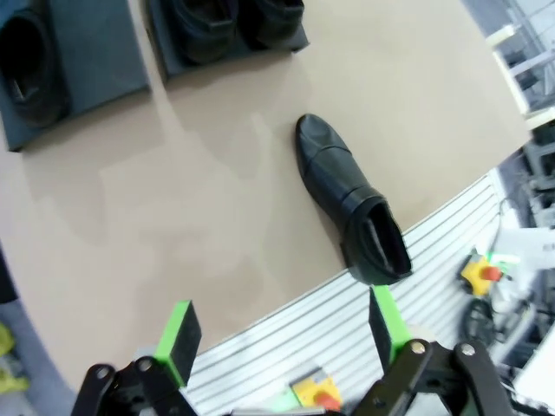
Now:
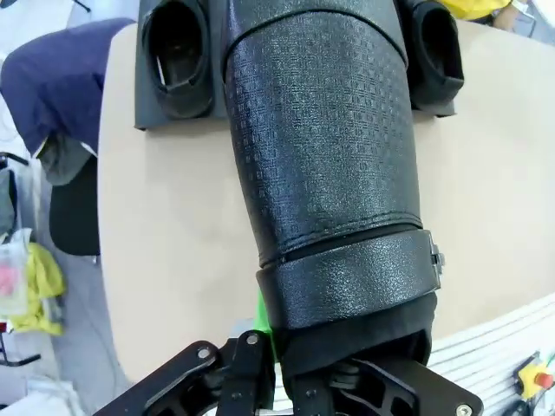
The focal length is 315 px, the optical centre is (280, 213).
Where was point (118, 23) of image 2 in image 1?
out of view
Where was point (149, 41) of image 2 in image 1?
[1, 65]
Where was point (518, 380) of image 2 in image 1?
[463, 280]
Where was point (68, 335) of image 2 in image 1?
[35, 385]
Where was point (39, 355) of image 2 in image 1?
[21, 414]
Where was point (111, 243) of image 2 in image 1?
[21, 271]
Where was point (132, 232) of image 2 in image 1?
[35, 254]
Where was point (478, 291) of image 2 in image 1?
hidden
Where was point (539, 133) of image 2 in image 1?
[410, 43]
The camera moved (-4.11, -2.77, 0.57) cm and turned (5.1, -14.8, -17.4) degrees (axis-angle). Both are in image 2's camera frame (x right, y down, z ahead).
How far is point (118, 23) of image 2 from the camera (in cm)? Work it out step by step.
In image 1: out of view, so can't triangulate
Estimated depth ≈ 59.9 cm
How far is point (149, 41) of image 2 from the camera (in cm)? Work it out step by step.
In image 1: (1, 65)
Lens distortion: too large to triangulate
Estimated depth ≈ 28.7 cm
